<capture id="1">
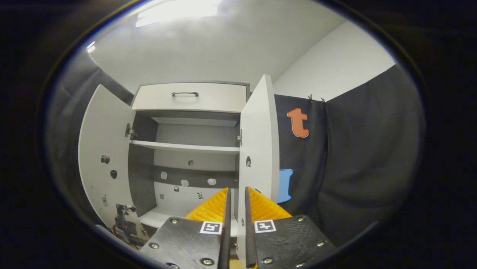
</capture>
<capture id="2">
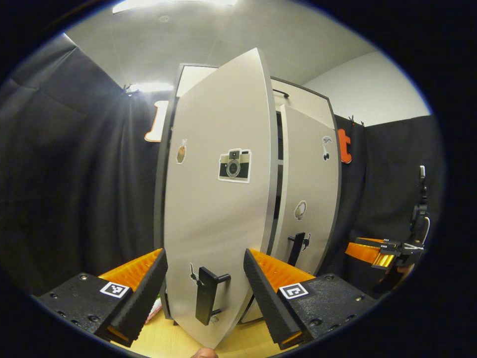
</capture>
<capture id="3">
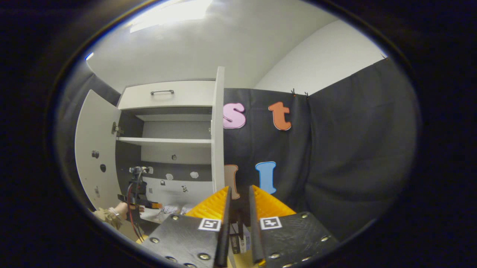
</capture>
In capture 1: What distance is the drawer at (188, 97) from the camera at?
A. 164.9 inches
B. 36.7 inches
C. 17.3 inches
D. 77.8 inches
C
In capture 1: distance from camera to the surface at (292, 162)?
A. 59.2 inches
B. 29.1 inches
B
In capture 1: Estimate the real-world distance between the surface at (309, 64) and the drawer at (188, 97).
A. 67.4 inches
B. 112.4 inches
A
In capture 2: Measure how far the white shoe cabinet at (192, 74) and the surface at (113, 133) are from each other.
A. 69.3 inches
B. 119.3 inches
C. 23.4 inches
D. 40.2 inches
C
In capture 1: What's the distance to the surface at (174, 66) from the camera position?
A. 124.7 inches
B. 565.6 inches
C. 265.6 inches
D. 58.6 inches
D
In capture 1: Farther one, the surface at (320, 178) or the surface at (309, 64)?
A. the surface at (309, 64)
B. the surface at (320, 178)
A
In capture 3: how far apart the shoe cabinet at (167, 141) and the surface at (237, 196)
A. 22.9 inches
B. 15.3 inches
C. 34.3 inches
A
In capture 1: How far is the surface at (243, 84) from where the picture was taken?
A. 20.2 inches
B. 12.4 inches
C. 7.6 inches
A
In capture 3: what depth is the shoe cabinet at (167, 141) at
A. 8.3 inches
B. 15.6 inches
B
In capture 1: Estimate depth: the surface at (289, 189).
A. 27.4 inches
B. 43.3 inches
A
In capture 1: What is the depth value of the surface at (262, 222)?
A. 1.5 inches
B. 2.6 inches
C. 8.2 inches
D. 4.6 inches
B
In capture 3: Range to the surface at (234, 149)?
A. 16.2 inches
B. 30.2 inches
B
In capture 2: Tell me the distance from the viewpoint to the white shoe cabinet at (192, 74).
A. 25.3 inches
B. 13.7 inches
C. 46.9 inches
B
